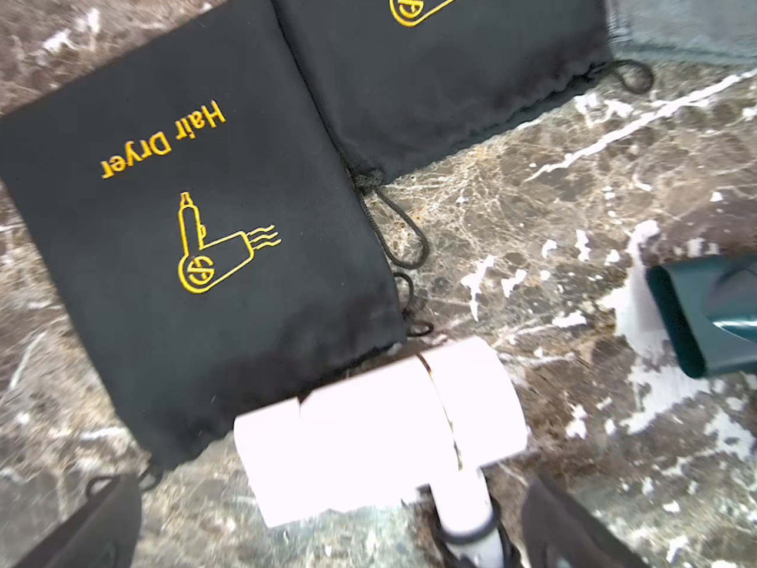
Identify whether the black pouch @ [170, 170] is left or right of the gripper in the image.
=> left
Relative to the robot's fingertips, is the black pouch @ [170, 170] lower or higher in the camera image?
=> higher
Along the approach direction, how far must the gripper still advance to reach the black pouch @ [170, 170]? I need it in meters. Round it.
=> 0.21
